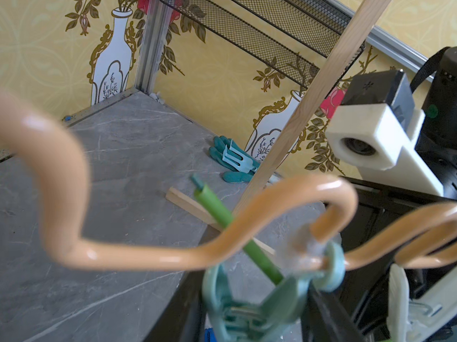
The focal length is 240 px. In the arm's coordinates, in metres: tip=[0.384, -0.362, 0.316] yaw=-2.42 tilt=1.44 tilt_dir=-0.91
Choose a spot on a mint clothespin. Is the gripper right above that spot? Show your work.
Mint clothespin: pixel (257, 308)
Going straight down, the gripper lands at: (249, 279)
Gap right in the picture ~ 0.003 m
Gap up in the picture ~ -0.010 m
Picture right, in the arm's axes = (cos(yaw), sin(yaw)) = (cos(-2.42), sin(-2.42)) = (-0.751, -0.661)
Picture up, in the arm's axes = (-sin(yaw), cos(yaw)) = (0.661, -0.751)
Move = gap right * picture right + gap up * picture up = 0.003 * (-0.751, -0.661) + (-0.010) * (0.661, -0.751) = (-0.009, 0.006) m
Target = tip + move = (0.384, -0.362) + (-0.009, 0.006) = (0.375, -0.356) m
Length of the move = sqrt((-0.009)**2 + 0.006**2) = 0.011 m
Lined up (within 0.02 m)? 0.011 < 0.02, so yes
